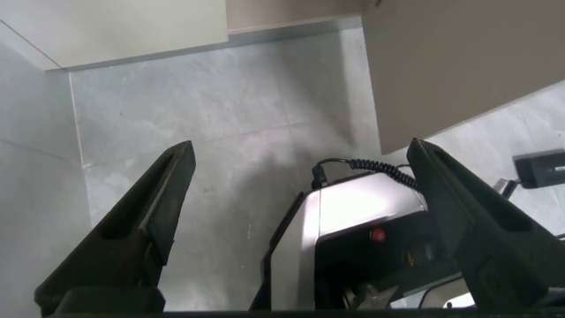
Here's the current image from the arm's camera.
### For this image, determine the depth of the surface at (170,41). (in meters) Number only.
0.683

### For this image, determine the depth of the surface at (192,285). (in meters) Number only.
0.740

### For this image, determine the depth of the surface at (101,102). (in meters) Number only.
0.783

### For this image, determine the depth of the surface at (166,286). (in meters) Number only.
0.728

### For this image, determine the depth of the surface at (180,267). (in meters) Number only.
0.744

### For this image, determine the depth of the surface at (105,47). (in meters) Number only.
0.644

